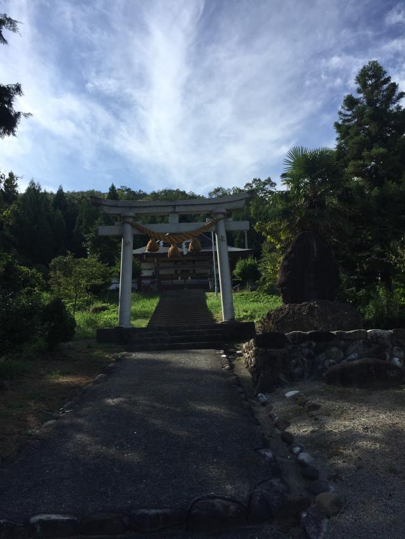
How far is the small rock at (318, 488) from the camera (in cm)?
293.4
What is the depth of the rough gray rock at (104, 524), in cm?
254.5
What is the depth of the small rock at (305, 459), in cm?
347.7
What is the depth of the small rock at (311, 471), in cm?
321.1
